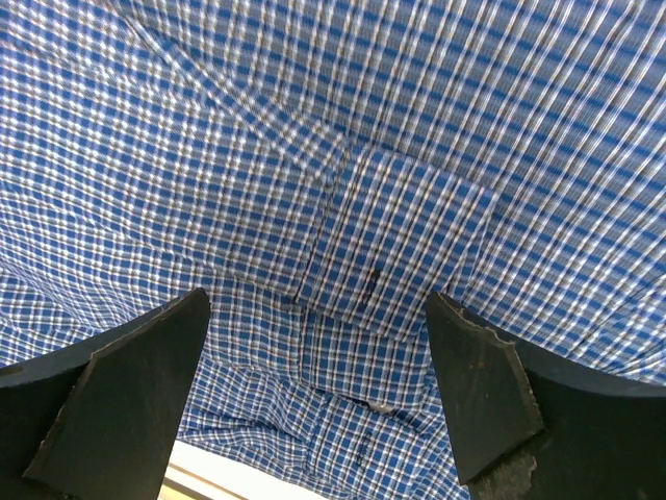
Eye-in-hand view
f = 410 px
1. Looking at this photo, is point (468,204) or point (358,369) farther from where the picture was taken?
Point (358,369).
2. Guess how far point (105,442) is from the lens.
8 cm.
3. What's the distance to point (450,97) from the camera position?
13 cm.
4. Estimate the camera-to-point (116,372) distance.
9 cm.
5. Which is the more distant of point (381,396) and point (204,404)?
Point (204,404).
